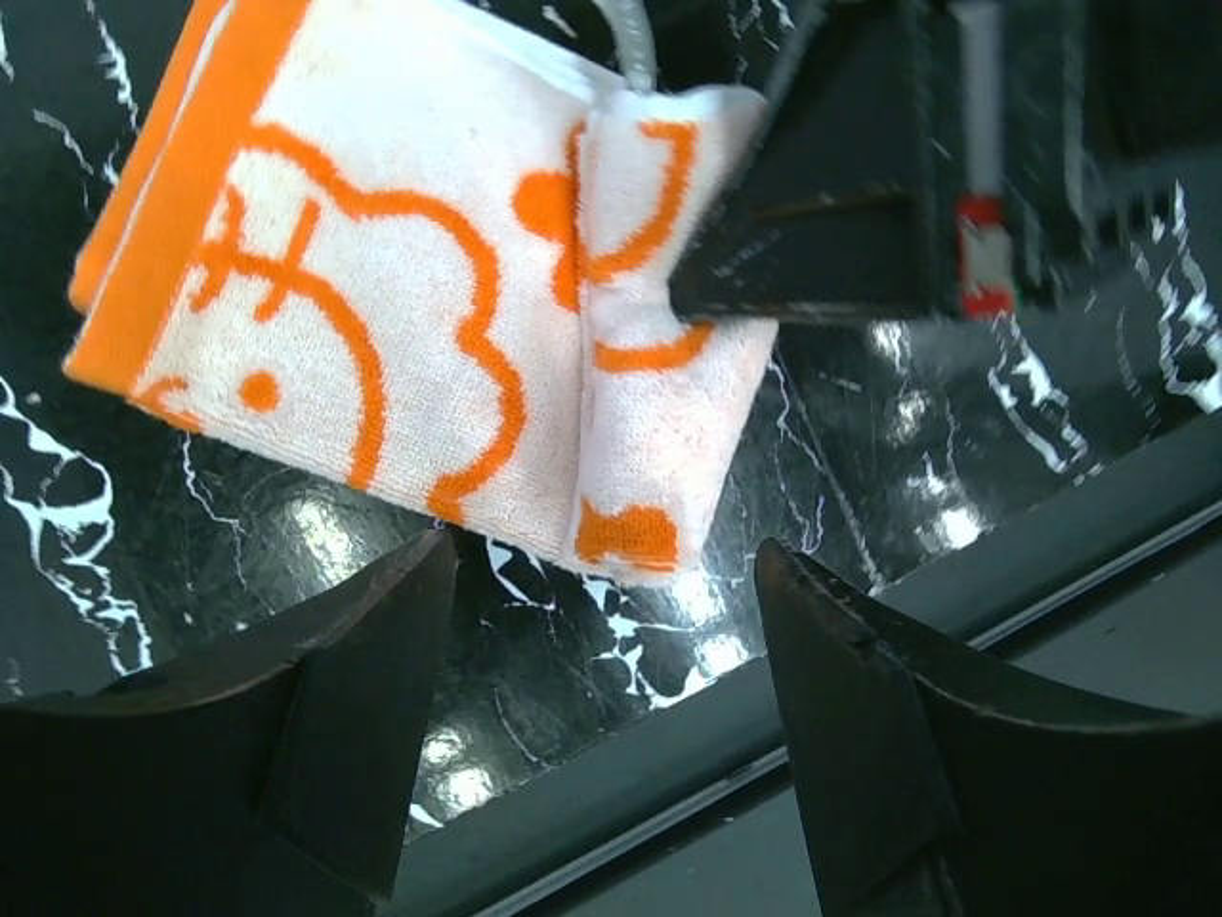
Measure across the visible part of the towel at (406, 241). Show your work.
Actual size ~ 17.5 cm
Edges: (137, 148), (764, 366)
Apparent size = sqrt((764 - 137)**2 + (366 - 148)**2) = 664 px
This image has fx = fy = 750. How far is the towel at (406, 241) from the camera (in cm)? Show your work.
Depth = focal length * actual size / apparent size = 750 * 17.5 / 664 = 19.8 cm
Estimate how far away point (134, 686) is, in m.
0.074
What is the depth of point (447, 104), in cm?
19.8
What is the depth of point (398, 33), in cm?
19.5
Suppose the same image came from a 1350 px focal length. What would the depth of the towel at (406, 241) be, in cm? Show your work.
Depth = focal length * actual size / apparent size = 1350 * 17.5 / 664 = 35.6 cm
